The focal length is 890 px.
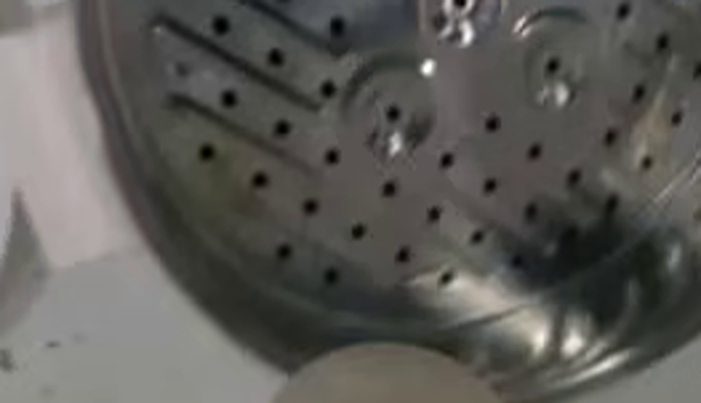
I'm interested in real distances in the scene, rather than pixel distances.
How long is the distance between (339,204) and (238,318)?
0.09m

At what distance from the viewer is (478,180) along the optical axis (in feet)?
1.28

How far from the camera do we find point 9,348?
0.51 metres

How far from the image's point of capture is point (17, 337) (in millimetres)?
507

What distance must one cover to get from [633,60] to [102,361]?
0.34 metres

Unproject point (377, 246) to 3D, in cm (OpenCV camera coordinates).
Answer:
(1.2, 2.1, 39.0)

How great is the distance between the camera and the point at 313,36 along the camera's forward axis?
357 millimetres

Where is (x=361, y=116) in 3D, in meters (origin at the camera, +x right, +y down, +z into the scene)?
(0.004, -0.034, 0.371)

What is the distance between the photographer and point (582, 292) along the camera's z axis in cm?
38.7

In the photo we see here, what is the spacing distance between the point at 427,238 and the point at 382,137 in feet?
0.17

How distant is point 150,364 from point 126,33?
0.26 meters

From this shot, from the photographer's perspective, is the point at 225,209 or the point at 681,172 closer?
the point at 225,209

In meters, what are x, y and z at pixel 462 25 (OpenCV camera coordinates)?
(0.045, -0.071, 0.369)

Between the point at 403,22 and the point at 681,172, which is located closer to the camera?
the point at 403,22

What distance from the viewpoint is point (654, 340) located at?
13.74 inches

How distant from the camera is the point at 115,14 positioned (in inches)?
13.15

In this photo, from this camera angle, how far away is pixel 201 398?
0.55m

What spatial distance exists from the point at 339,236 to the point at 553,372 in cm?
10.7

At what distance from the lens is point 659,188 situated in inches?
16.04

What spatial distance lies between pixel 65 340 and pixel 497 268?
0.872ft
